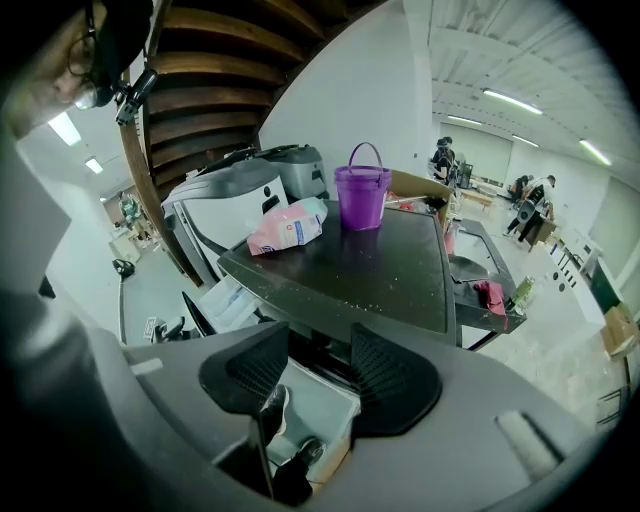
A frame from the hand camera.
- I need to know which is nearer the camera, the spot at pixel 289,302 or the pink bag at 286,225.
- the spot at pixel 289,302
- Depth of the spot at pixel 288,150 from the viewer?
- roughly 1.053 meters
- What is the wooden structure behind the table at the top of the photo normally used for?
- It is a staircase, used for walking up or down between floors.
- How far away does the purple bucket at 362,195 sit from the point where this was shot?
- roughly 0.381 meters
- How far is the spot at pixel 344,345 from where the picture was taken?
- roughly 0.222 meters
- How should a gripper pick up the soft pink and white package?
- Grip it gently around the middle so that it isn't crushed or torn.
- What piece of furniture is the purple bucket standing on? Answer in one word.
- Table
